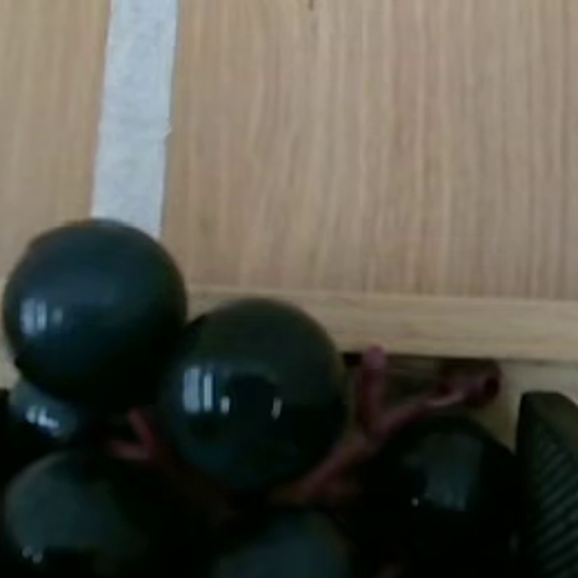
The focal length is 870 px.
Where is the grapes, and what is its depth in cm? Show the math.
Position in the image: (96, 303)
Edge pixels: (51, 391), (132, 228)
Apparent size = √((132 - 51)² + (391 - 228)²) = 182 px
Actual size ≈ 1.9 cm
Depth = focal length · actual size / apparent size = 870 · 1.9 / 182 = 9.1 cm
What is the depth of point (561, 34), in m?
0.146
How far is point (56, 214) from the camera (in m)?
0.140
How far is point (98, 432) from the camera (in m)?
0.098
